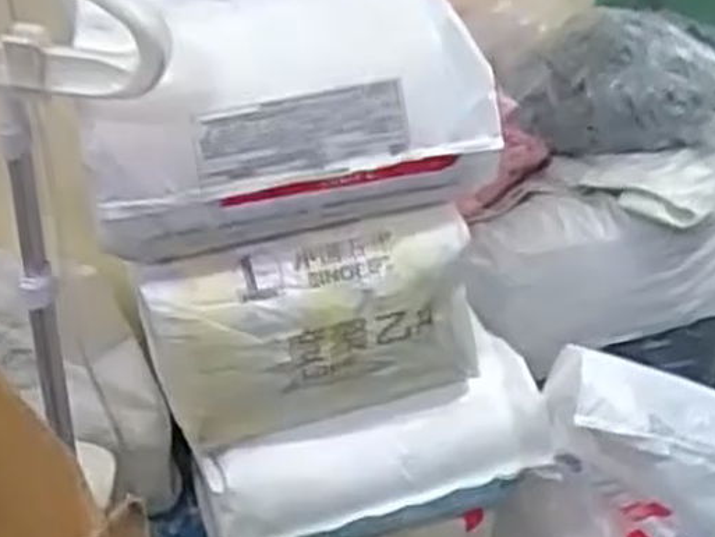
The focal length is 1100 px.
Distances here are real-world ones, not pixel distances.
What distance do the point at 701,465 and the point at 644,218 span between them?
286 millimetres

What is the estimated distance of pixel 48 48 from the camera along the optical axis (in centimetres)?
83.6

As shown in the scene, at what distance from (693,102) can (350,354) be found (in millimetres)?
527

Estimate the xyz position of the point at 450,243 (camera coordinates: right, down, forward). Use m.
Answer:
(0.090, -0.024, 1.075)

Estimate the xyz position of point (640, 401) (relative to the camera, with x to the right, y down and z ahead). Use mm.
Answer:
(299, 141, 1176)

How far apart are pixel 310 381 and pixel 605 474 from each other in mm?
374

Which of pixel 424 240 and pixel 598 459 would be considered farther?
pixel 598 459

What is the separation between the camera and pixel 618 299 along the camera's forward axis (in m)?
1.30

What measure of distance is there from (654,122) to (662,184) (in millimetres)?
72

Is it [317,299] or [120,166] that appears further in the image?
[317,299]

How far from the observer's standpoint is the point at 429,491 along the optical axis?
3.761ft

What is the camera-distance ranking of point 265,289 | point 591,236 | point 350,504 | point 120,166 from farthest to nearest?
point 591,236
point 350,504
point 265,289
point 120,166

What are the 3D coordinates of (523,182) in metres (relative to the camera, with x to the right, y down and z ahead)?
(0.197, -0.102, 1.332)

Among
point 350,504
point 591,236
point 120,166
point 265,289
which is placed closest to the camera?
point 120,166

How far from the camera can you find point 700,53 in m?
1.32

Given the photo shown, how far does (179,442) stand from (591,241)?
1.917ft

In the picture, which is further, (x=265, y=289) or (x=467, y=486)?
(x=467, y=486)

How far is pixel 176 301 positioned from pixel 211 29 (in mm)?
239

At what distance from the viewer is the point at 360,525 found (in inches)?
45.44

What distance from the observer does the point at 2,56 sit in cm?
82.7

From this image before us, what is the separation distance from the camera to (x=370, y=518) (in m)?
1.15

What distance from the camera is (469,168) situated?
3.357 ft

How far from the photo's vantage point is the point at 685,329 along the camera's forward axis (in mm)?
1364
